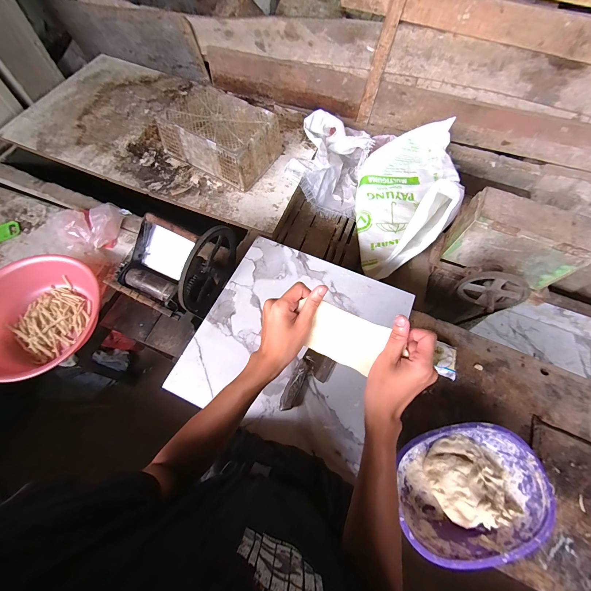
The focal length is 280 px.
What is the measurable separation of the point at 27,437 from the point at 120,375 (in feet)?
1.444

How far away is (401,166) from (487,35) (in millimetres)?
524

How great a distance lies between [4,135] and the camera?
1.267 metres

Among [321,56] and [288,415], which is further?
[321,56]

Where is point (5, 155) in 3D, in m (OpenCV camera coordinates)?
(-1.354, -0.655, 1.301)

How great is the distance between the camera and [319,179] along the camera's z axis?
131.0 cm

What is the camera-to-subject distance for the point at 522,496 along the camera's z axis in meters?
0.571

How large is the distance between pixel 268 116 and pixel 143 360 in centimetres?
132.9

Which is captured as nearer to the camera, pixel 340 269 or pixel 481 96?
pixel 340 269

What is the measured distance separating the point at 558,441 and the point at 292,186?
1192 millimetres

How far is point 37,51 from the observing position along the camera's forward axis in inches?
52.17

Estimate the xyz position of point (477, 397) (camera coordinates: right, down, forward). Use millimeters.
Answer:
(449, 251, 688)

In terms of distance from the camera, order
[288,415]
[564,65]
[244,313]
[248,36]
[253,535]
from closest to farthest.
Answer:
[253,535]
[288,415]
[244,313]
[564,65]
[248,36]

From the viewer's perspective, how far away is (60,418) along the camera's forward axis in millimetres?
1342

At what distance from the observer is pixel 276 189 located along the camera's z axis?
4.017 feet

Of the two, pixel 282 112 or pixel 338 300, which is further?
pixel 282 112

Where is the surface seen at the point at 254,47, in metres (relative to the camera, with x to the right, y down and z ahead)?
(-0.196, -1.196, 1.343)

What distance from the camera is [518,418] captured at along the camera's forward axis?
0.659m

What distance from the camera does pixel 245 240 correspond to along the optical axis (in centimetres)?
113.5

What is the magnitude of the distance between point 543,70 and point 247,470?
1718 millimetres

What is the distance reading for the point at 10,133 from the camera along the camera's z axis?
4.229 ft

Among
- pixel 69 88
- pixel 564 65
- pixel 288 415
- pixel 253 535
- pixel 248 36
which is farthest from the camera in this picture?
pixel 69 88

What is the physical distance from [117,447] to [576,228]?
6.714 ft
